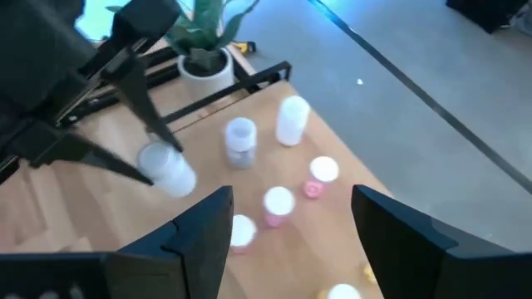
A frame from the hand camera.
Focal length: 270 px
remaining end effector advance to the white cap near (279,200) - 11.5 cm
